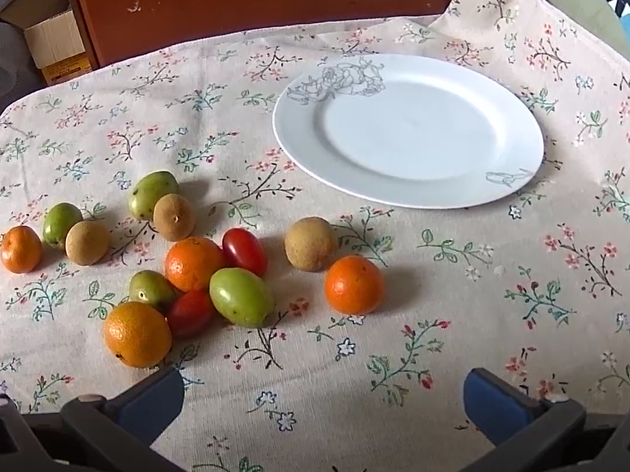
* **Euclidean distance the white plate at pixel <401, 131> to the orange at pixel <352, 279> (centimetres):** 15.7
* **the orange at pixel <352, 279> breadth (centimetres):** 2.9
* **range to the orange at pixel <352, 279> (centimetres):** 20.9
